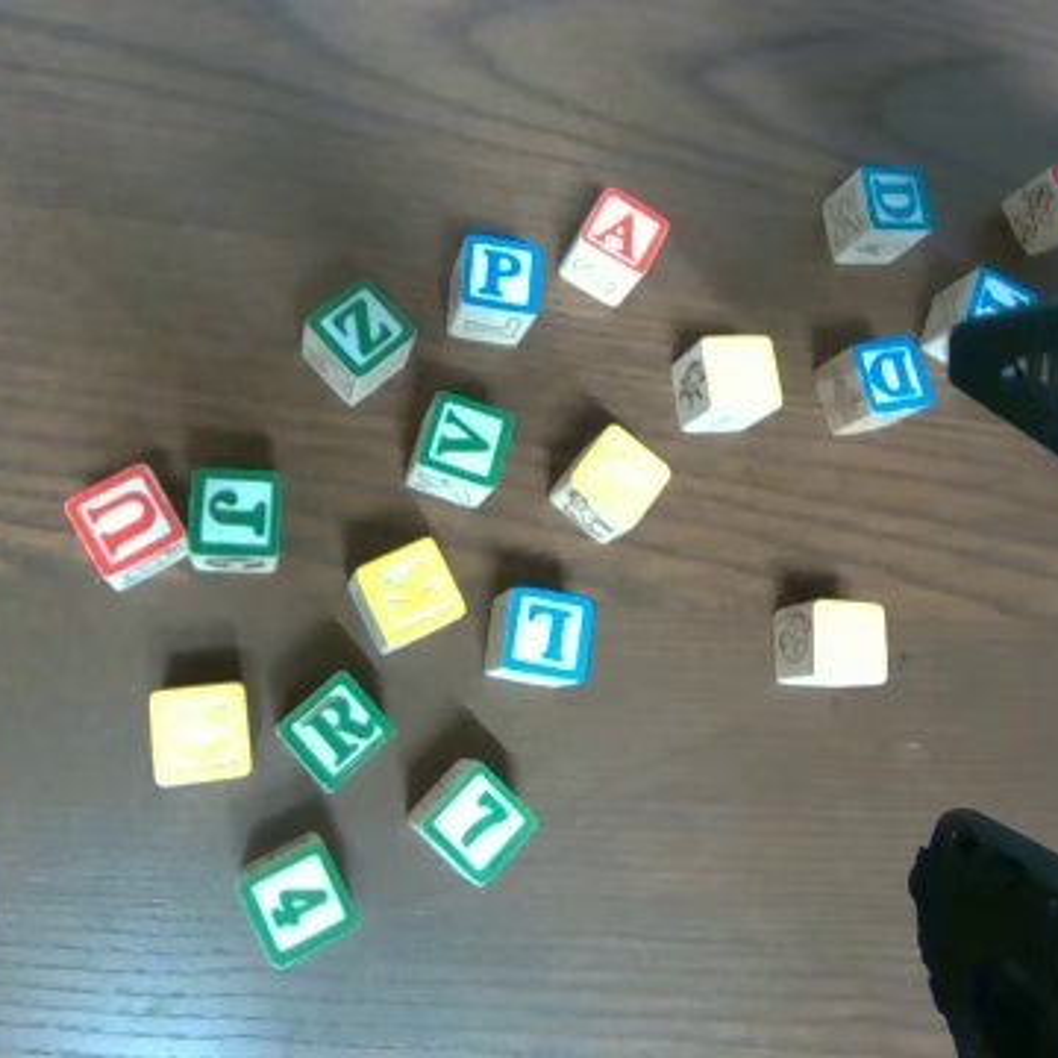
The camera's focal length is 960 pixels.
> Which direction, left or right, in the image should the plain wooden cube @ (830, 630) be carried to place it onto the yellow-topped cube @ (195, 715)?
Left
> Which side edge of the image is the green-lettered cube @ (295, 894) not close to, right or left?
Right
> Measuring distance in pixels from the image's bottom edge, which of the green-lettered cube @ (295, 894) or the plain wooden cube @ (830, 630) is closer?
The green-lettered cube
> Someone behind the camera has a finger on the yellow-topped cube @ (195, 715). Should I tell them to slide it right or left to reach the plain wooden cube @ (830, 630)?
Right
